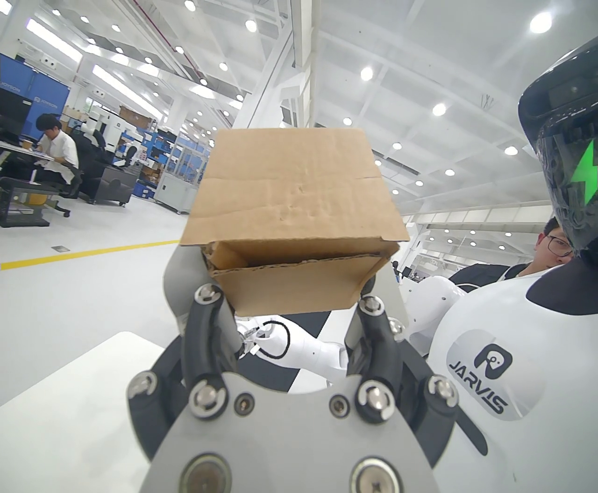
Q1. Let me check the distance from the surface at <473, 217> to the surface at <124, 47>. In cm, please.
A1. 1133.9 centimeters.

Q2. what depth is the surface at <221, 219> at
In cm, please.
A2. 8.8 centimeters.

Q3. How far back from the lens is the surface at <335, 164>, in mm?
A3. 106 millimeters.

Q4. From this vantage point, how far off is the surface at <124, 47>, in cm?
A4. 578.7 centimeters.

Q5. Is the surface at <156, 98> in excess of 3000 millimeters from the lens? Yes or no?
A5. Yes.

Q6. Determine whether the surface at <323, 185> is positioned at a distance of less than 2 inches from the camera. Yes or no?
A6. No.

